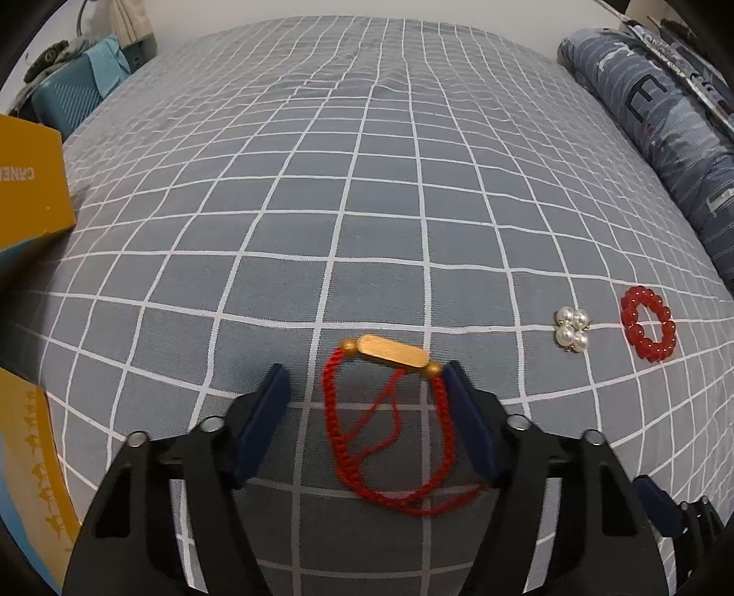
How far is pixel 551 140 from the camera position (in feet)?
0.91

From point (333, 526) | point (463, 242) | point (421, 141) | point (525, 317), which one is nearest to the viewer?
point (333, 526)

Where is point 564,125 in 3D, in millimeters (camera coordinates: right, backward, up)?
(349, -325, 306)

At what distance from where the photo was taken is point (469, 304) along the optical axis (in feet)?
0.45

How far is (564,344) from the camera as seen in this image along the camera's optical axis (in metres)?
0.12

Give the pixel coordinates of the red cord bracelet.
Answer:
[390, 436]

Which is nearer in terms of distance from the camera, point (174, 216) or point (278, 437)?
point (278, 437)

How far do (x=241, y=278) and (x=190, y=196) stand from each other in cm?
10.1

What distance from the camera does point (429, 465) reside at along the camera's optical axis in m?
0.10

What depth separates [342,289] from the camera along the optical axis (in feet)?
0.45

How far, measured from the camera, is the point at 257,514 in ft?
0.27

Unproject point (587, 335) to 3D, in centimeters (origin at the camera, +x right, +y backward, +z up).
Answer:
(13.2, -12.8, -2.0)

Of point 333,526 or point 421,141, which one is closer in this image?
point 333,526

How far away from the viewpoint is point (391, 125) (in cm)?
23.6

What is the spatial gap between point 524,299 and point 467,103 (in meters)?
0.32

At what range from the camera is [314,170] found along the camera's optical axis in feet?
0.62

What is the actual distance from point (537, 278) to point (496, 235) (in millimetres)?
39

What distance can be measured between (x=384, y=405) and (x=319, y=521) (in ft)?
0.18
